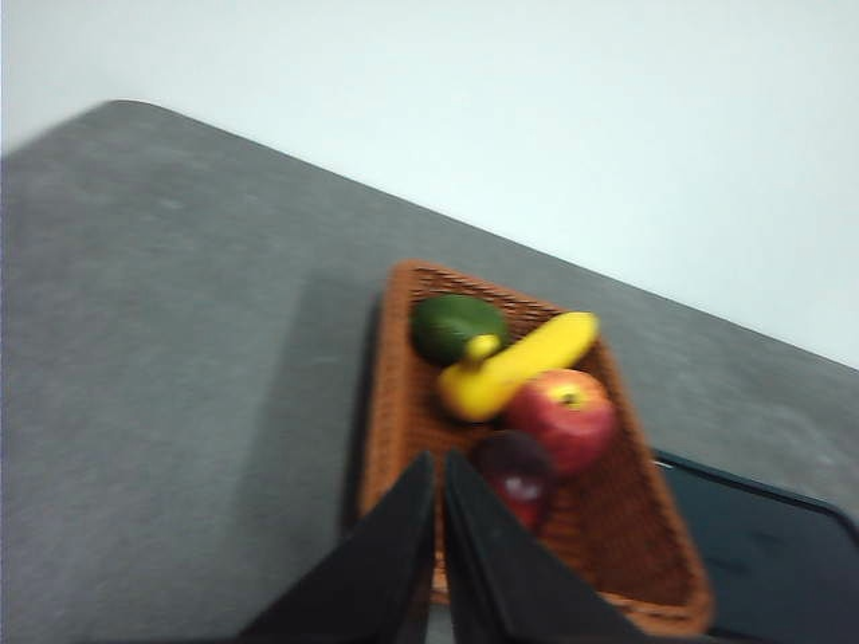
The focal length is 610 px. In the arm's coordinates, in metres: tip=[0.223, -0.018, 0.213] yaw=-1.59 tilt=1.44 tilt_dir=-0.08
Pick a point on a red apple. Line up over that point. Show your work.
Red apple: pixel (564, 417)
Spot straight below the gripper: below the picture
Gap right in the picture ≈ 0.129 m
Gap up in the picture ≈ 0.215 m
Picture right, in the arm's axes = (cos(yaw), sin(yaw)) = (cos(-1.59), sin(-1.59)) = (-0.019, -1.000)
Picture up, in the arm's axes = (-sin(yaw), cos(yaw)) = (1.000, -0.019)
Move = gap right · picture right + gap up · picture up = 0.129 · (-0.019, -1.000) + 0.215 · (1.000, -0.019) = (0.213, -0.133) m
Target = tip + move = (0.223, -0.018) + (0.213, -0.133) = (0.436, -0.151) m
Distance to move = √(0.213² + (-0.133)²) = 0.251 m
Lined up before the move (within 0.02 m)? 0.251 ≥ 0.02, so no
